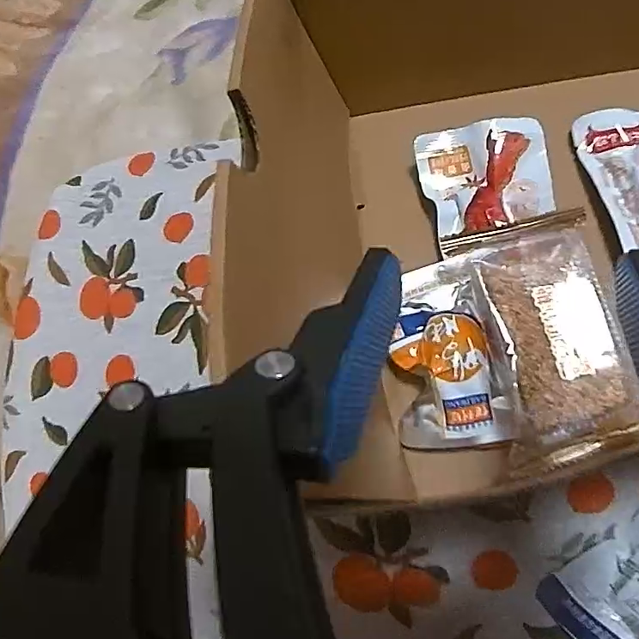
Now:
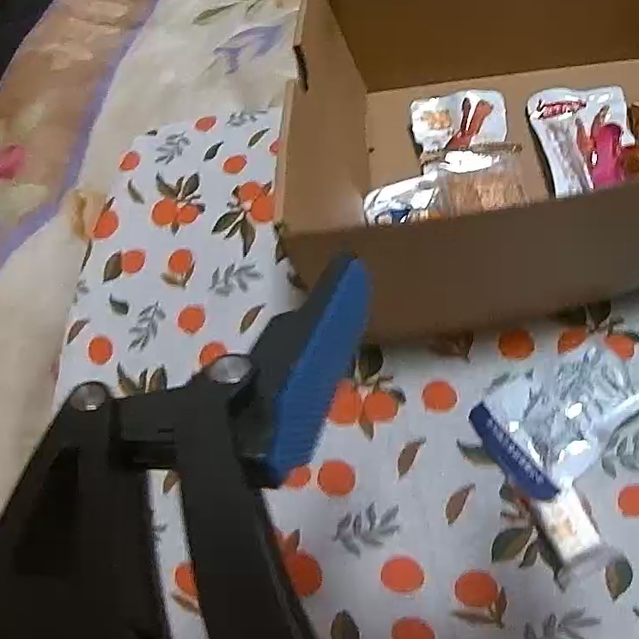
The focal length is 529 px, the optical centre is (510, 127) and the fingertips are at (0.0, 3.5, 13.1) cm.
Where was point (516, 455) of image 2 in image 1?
[604, 637]
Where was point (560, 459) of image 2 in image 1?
out of view
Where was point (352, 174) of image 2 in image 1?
[333, 255]
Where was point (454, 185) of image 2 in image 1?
[494, 284]
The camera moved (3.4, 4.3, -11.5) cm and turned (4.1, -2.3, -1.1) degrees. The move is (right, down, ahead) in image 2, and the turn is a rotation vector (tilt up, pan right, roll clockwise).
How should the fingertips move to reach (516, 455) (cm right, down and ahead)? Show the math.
In image 1: (604, 637)
Lens distortion: too large to triangulate
Depth by eye ≈ 22.8 cm
Right of the camera ≈ 0.3 cm
Down from the camera ≈ 16.4 cm
Offset = (right, down, depth) - fingertips = (0.3, 16.4, 22.8) - (0.0, 3.5, 13.1) = (0.3, 12.9, 9.7) cm
Between the fingers? no
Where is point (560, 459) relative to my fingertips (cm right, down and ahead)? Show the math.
In image 1: out of view, so can't triangulate
Depth by eye ≈ 21.9 cm
Right of the camera ≈ 2.4 cm
Down from the camera ≈ 16.1 cm
Offset = (right, down, depth) - fingertips = (2.4, 16.1, 21.9) - (0.0, 3.5, 13.1) = (2.4, 12.6, 8.8) cm
Between the fingers? no
